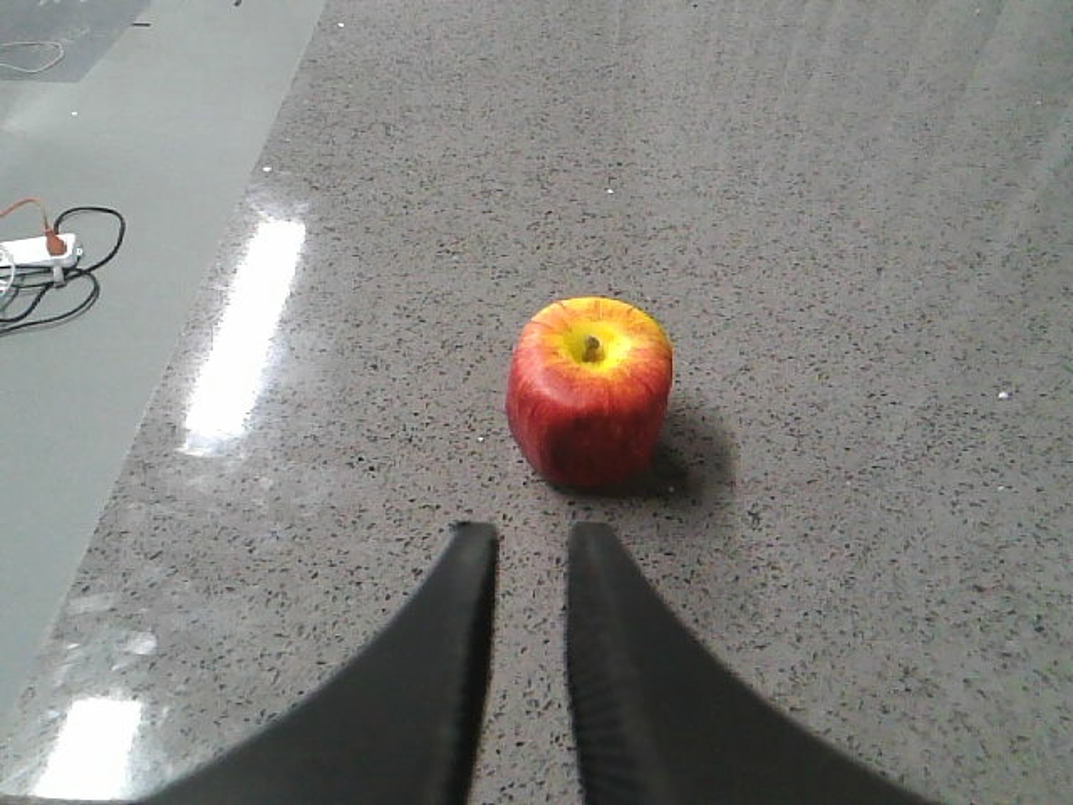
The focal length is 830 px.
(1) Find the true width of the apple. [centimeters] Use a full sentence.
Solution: Width-wise, the apple comes in at 6.0 cm.
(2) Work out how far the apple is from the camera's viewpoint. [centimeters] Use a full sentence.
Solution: Measured from the camera, the apple is 31.7 cm away.
